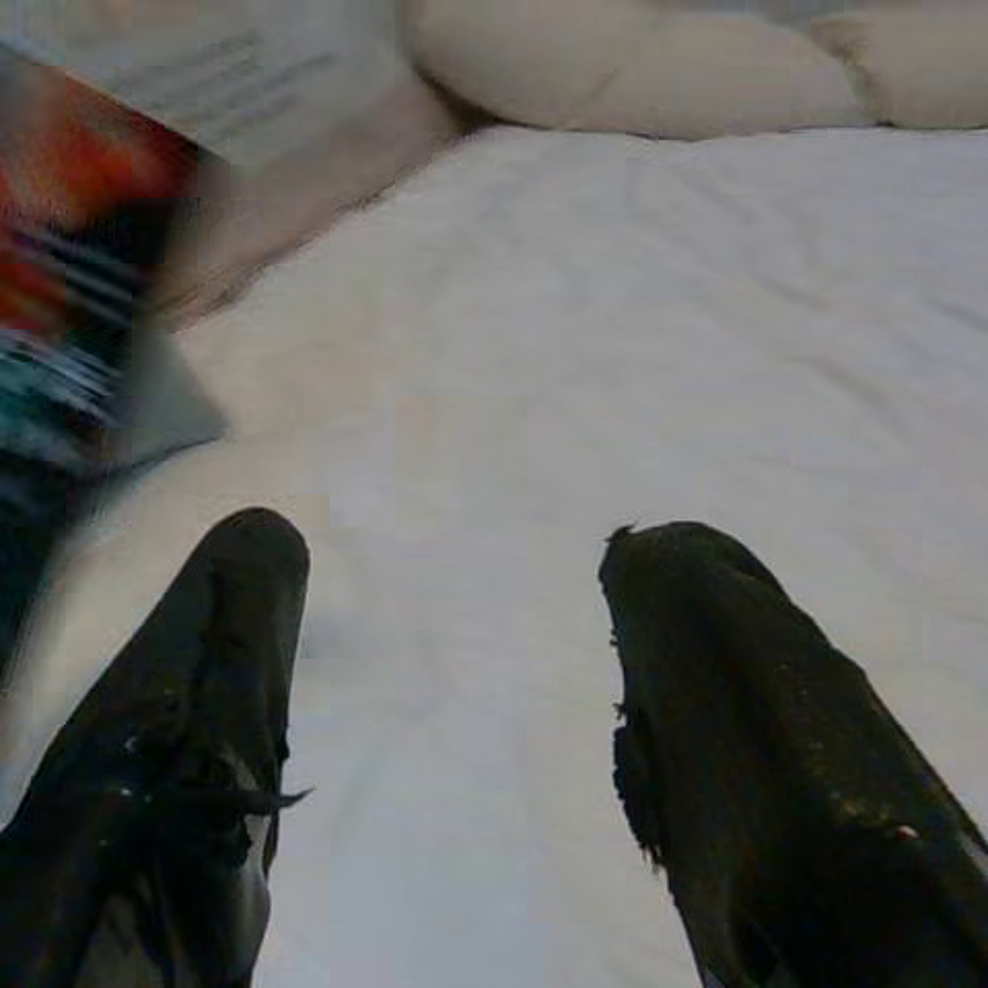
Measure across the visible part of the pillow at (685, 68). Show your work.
True span: about 46.7 cm
Opposite edges: (425, 68), (842, 68)
Span in the image = 842 - 425 = 417 px
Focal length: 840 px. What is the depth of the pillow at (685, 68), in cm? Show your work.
Depth = focal length * true span / span in the image = 840 * 46.7 / 417 = 94.1 cm
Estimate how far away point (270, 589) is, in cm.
9.0
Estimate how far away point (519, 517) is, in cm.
40.9
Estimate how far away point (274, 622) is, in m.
0.087
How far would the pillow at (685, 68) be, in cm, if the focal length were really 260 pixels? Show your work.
Depth = focal length * true span / span in the image = 260 * 46.7 / 417 = 29.1 cm
